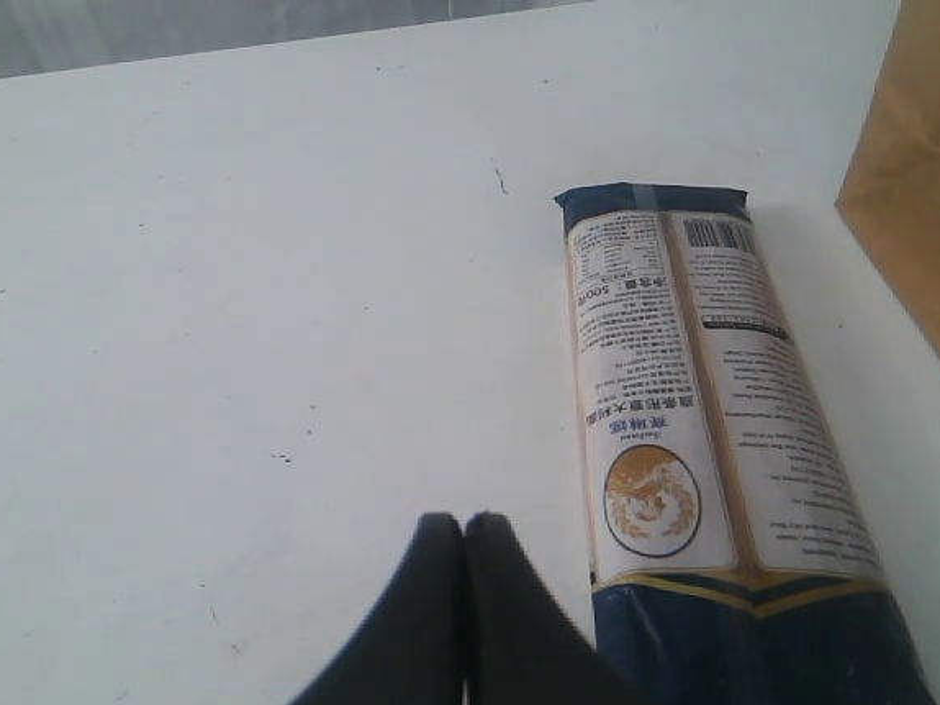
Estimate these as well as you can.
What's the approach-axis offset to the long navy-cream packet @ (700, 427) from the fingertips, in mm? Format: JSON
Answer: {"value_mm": 142}
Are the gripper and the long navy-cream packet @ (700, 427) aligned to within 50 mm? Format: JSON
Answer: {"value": false}
